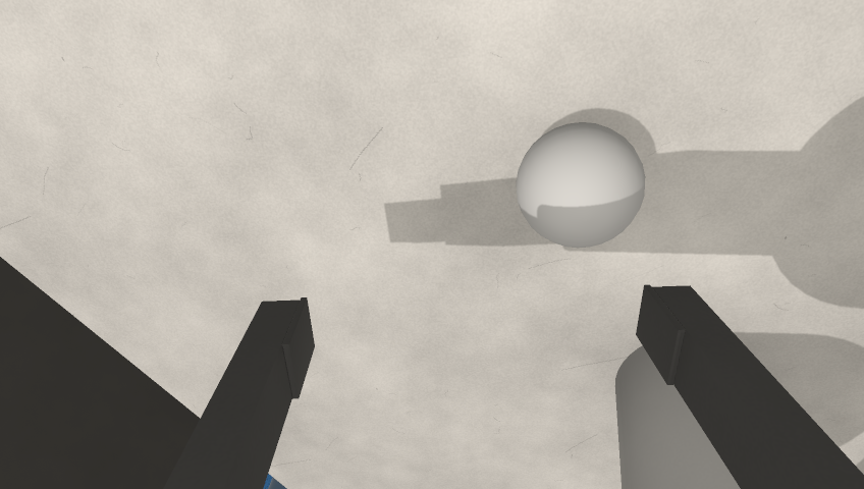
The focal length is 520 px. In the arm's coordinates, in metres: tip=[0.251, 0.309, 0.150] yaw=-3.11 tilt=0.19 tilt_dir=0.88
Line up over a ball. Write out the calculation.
Ball: pixel (580, 184)
Spot straight below the gripper: (480, 213)
Error right in the image ≈ 0.024 m
Error up in the image ≈ 0.027 m
Image right, in the arm's axes = (cos(yaw), sin(yaw)) = (cos(-3.11), sin(-3.11)) = (-1.000, -0.032)
Image up, in the arm's axes = (-sin(yaw), cos(yaw)) = (0.032, -1.000)
Move = error right × image right + error up × image up = 0.024 × (-1.000, -0.032) + 0.027 × (0.032, -1.000) = (-0.023, -0.028) m
Goal = tip + move = (0.251, 0.309) + (-0.023, -0.028) = (0.228, 0.281) m
Distance to move = √((-0.023)² + (-0.028)²) = 0.036 m
Lined up to begin with (within 0.02 m)? 0.036 ≥ 0.02, so no
